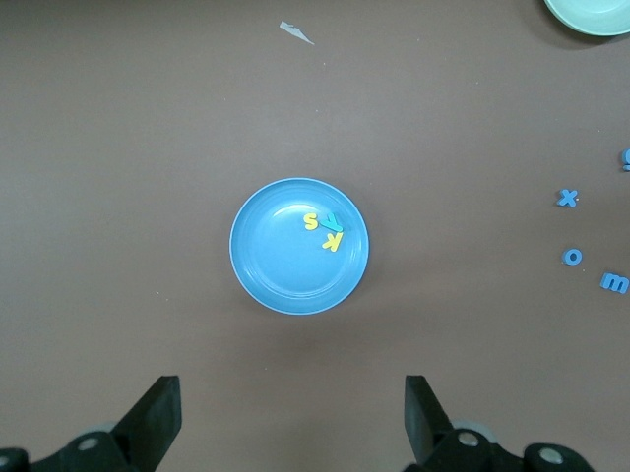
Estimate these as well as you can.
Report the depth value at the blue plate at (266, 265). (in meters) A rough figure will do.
About 0.56 meters.
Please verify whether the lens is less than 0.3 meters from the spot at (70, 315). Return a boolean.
False
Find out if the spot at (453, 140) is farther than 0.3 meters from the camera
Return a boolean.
True
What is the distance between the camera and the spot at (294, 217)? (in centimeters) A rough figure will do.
About 56 centimeters.
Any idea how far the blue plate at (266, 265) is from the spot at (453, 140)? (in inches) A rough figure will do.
About 13 inches.
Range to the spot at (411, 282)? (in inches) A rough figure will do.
About 23 inches.
